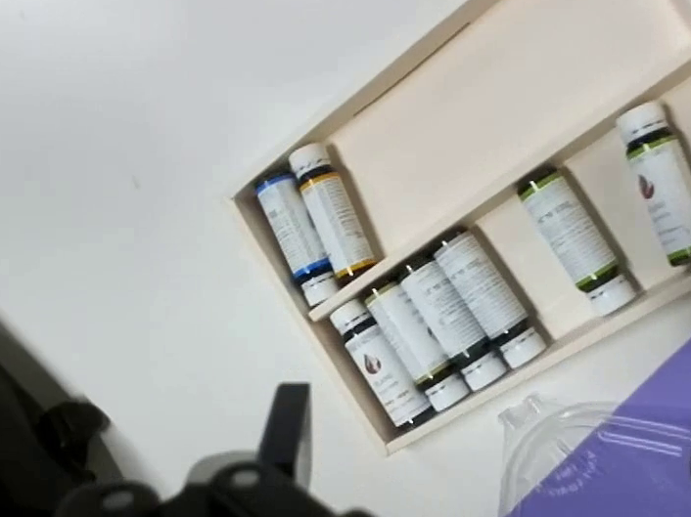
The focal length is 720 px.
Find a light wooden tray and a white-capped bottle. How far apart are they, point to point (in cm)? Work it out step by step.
Light wooden tray: pixel (501, 98), depth: about 38.6 cm
White-capped bottle: pixel (366, 345), depth: about 40.2 cm
Offset across the image: about 15.2 cm
Depth offset = 40.2 - 38.6 = 1.6 cm
Straight-line distance = sqrt(offset across the image^2 + depth offset^2) = sqrt(15.2^2 + 1.6^2) = 15.3 cm
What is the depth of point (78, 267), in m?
0.495
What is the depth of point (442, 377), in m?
0.399
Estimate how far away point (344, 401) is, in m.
0.444
